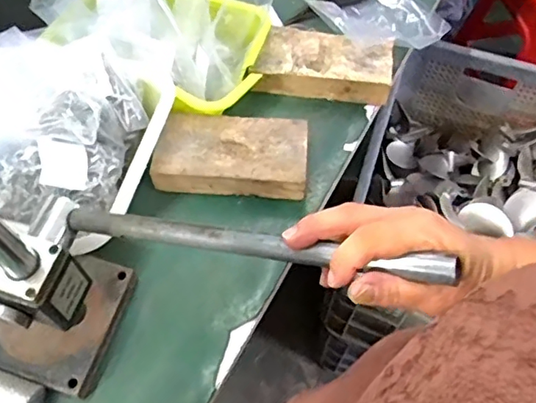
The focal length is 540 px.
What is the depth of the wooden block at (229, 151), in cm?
65.5
